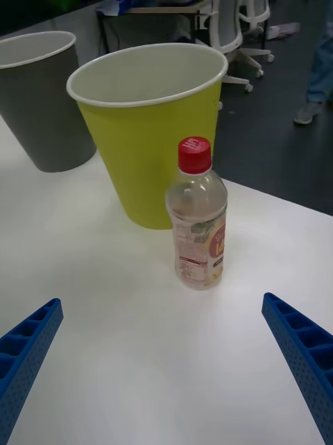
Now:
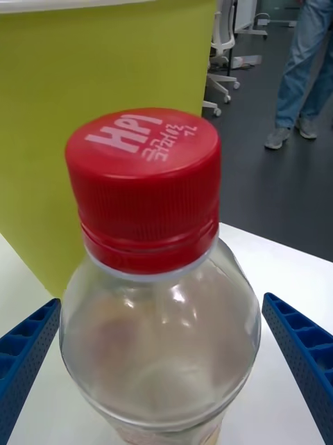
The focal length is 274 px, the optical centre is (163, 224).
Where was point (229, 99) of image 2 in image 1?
[262, 73]
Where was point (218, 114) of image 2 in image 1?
[250, 90]
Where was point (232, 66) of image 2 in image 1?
[268, 37]
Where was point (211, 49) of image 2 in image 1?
[245, 23]
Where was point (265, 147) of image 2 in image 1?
[294, 123]
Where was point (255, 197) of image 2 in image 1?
[281, 171]
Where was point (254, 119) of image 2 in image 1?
[286, 94]
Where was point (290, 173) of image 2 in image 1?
[317, 148]
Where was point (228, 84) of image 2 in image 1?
[262, 57]
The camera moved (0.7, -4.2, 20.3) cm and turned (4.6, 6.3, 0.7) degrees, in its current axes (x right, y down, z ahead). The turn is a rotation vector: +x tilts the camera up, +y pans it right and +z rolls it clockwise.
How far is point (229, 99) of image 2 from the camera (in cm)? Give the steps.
In image 1: (262, 73)
Lens distortion: small
Corrected for the turn = (262, 73) rotated by (-4.6, -6.3, -0.7) degrees = (224, 104)
Parallax in x = 224 - 229 = -5 px, too small to triangulate
Depth by eye ≈ 262.5 cm
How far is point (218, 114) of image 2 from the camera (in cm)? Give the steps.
In image 1: (250, 90)
Lens distortion: small
Corrected for the turn = (250, 90) rotated by (-4.6, -6.3, -0.7) degrees = (214, 119)
Parallax in y = 119 - 114 = 5 px, too small to triangulate
Depth by eye ≈ 240.7 cm
